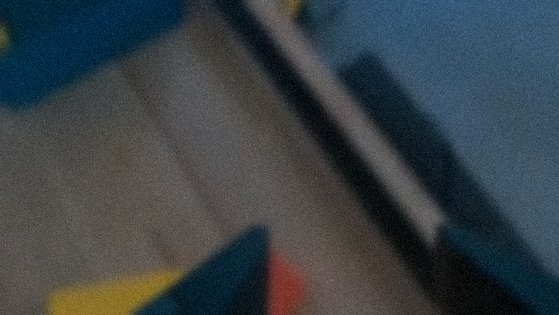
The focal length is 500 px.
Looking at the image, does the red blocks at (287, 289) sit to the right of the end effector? no
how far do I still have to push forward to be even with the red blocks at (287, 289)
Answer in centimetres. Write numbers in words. seventeen centimetres
